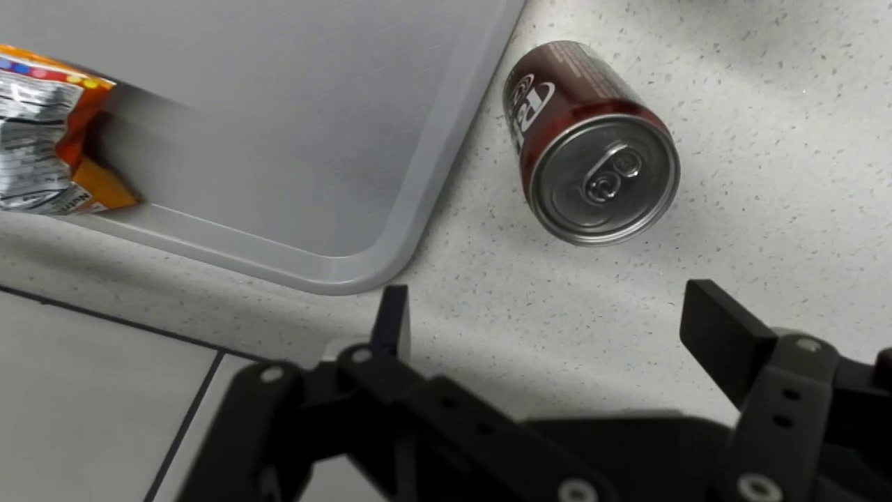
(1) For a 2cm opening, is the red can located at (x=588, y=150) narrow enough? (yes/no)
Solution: No
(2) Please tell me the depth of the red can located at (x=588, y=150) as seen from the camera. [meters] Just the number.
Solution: 0.178
